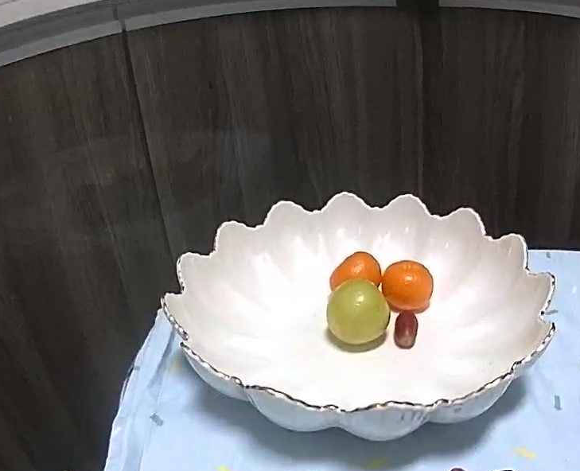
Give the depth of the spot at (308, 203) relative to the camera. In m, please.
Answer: Roughly 0.662 meters from the viewpoint.
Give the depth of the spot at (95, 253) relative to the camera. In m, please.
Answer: Roughly 0.501 meters from the viewpoint.
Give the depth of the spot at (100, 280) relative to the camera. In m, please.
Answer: Roughly 0.513 meters from the viewpoint.
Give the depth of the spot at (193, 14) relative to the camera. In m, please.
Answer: Roughly 0.488 meters from the viewpoint.
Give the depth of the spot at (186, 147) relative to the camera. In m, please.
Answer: Roughly 0.534 meters from the viewpoint.
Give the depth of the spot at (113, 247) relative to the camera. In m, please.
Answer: Roughly 0.513 meters from the viewpoint.
